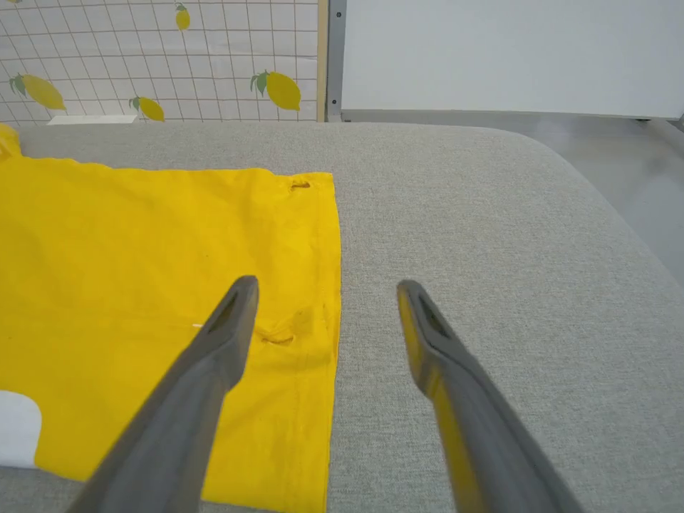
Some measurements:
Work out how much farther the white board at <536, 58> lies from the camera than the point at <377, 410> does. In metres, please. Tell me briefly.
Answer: Around 0.814 m, I think.
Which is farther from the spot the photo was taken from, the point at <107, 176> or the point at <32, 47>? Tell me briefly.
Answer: Farther: the point at <32, 47>
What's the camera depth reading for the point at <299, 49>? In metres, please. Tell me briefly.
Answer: Looks like 0.789 m.
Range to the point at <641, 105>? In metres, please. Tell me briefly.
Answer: Approximately 1.142 m.
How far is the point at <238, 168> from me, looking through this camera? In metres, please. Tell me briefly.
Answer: The camera is 0.330 m from the point at <238, 168>.
